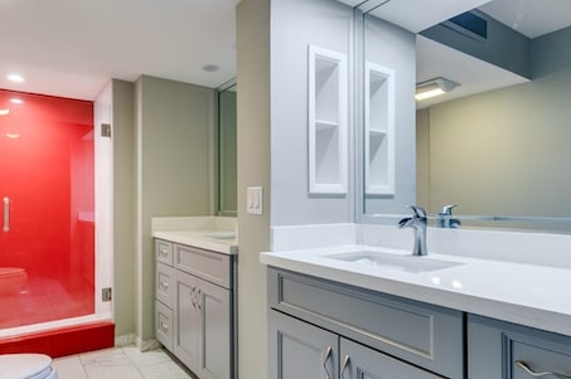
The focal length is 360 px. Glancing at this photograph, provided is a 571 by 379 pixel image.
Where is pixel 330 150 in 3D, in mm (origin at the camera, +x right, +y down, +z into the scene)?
(207, -186, 1788)

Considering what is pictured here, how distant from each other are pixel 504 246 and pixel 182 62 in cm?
213

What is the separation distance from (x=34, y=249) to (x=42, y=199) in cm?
46

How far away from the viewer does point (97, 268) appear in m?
3.03

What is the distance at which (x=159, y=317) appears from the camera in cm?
255

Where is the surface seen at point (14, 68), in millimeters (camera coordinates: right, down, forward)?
(-1918, -857, 2344)

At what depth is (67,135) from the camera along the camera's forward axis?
3.10 m

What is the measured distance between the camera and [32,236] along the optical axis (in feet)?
9.64

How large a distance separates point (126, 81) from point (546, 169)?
107 inches

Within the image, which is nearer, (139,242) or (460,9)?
(460,9)

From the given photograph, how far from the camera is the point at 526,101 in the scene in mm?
1425

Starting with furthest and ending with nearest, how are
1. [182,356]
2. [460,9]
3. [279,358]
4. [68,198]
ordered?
[68,198] > [182,356] > [460,9] > [279,358]

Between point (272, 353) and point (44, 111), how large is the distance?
294 centimetres

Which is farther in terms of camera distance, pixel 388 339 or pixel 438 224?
pixel 438 224

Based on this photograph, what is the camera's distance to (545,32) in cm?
141

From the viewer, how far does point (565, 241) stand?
4.18 ft

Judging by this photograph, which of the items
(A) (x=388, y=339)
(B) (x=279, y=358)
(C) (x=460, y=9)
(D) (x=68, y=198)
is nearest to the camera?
(A) (x=388, y=339)

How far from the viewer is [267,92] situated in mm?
1564

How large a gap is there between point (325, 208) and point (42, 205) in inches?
106

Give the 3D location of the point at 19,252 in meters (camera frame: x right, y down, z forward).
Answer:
(-2.33, 0.55, 2.87)

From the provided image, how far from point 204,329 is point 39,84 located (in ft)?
7.75

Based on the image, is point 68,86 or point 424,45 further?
point 68,86

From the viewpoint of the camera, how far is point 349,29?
185 cm
